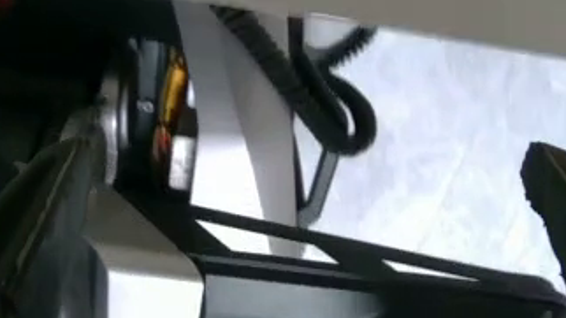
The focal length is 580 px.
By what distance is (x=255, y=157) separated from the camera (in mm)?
502

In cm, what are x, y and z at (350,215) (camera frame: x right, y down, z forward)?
(9.7, 8.0, 82.3)

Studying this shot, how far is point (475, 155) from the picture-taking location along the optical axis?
2.520 ft

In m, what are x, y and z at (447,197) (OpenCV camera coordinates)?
(0.230, 0.054, 0.809)

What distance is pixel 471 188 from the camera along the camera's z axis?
79.9 cm

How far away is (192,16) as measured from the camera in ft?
1.415

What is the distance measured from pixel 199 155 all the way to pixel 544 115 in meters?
0.470

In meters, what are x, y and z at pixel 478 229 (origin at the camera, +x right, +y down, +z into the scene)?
(0.285, 0.102, 0.839)

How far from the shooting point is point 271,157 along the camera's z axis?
509 millimetres

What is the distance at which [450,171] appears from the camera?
78.3cm

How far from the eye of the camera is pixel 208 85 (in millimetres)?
461

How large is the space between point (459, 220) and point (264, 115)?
1.498 ft

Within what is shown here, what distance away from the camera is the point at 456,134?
0.750 metres

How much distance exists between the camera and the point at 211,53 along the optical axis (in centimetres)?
44.5
